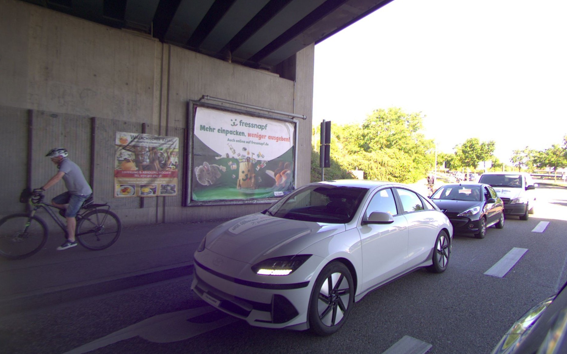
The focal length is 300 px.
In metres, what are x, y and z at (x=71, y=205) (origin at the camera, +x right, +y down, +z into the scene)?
(-3.57, 0.45, 5.09)

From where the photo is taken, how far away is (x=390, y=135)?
56136 mm

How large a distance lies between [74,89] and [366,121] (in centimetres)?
5813

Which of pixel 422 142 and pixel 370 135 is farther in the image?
pixel 370 135

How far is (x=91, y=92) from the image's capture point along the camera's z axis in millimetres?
6655

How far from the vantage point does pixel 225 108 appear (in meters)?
8.67

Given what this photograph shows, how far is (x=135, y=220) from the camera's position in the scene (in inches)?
288

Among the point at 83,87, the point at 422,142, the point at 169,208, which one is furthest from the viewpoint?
the point at 422,142

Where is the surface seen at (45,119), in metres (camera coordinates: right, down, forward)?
(-4.88, -1.14, 6.17)

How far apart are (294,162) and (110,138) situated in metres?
5.58

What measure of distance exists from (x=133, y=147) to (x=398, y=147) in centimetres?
5611

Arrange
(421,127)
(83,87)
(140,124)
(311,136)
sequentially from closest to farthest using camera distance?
(83,87), (140,124), (311,136), (421,127)

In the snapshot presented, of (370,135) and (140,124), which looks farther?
(370,135)

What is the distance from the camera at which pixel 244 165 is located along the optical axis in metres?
9.13

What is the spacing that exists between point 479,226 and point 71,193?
29.3 ft

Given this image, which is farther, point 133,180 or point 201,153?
point 201,153

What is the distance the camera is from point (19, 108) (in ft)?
19.4

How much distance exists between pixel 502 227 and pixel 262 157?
25.5 ft

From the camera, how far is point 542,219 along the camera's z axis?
11.3m

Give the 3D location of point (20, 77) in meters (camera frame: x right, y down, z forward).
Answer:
(-5.17, -1.89, 5.90)

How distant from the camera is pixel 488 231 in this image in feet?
26.4

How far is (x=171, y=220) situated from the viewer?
25.8 ft

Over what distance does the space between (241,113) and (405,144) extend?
49.5 m
